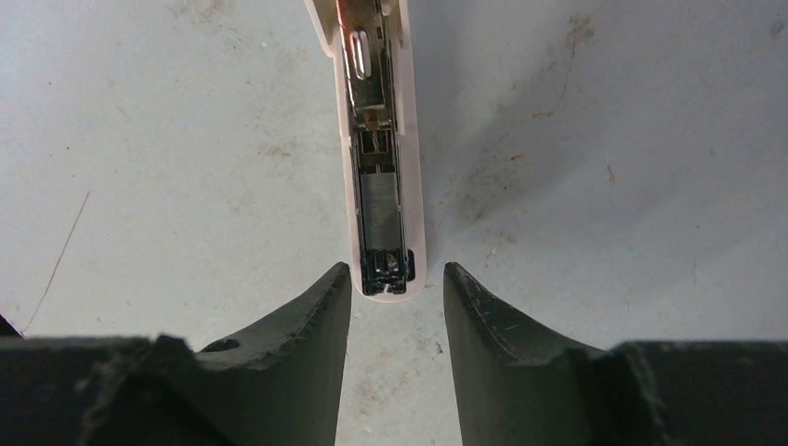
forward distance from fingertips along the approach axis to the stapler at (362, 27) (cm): 4.3
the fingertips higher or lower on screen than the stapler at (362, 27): lower
